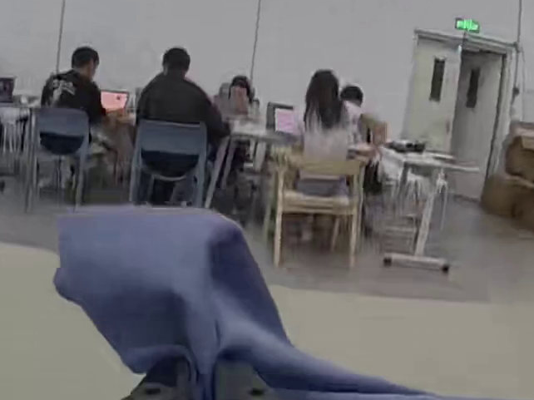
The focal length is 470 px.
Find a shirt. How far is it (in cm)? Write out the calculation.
Pixel: (169, 96)
Edge pixels: (141, 92), (219, 115)
Apparent span = √((219 − 141)² + (115 − 92)²) = 81 px
Physical span ≈ 55.1 cm
Distance = focal length × physical span ÷ apparent span = 470 × 55.1 ÷ 81 = 319.7 cm
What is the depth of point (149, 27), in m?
5.90
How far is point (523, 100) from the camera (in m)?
5.62
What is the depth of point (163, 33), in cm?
590.0
